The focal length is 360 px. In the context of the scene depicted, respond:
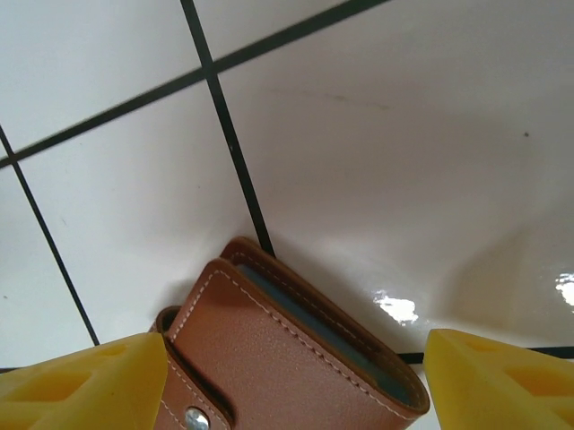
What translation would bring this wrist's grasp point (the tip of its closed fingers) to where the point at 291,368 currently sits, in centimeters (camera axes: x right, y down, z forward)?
(-0.1, 0.9, 0.9)

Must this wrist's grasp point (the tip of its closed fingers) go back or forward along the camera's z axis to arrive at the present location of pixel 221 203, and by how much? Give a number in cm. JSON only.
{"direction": "forward", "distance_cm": 2.2}

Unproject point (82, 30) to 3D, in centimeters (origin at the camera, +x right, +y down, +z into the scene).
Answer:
(-6.6, -6.1, 11.4)

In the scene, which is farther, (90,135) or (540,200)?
(90,135)

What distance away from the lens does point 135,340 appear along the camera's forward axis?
83 millimetres

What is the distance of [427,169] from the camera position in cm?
9.1

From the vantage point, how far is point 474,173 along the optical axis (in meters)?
0.09

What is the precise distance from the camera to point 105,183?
0.13 metres

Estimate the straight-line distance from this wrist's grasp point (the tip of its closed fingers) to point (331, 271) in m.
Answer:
0.03

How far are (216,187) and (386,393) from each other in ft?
0.26

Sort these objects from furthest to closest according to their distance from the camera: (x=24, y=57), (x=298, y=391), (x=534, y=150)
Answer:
1. (x=24, y=57)
2. (x=298, y=391)
3. (x=534, y=150)

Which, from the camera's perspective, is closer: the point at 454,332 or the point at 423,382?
the point at 454,332

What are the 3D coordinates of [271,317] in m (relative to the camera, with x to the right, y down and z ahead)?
(-0.004, 0.028, 0.100)

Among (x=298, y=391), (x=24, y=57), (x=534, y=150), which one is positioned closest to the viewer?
(x=534, y=150)

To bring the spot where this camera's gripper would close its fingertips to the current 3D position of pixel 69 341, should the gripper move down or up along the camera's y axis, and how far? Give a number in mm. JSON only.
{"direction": "down", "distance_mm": 24}

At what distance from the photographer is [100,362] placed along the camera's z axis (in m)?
0.07

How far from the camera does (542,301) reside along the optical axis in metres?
0.09

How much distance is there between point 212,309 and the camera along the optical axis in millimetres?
107

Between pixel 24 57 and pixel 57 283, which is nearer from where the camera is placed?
pixel 24 57

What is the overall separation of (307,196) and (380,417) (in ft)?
0.21

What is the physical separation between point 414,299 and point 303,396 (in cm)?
4.3

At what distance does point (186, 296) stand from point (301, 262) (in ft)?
0.16

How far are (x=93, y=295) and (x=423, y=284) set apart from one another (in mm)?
133

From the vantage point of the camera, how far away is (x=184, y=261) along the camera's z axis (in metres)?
0.13

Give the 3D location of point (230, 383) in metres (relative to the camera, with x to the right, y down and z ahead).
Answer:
(-0.018, 0.052, 0.111)

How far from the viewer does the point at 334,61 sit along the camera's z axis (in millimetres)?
91
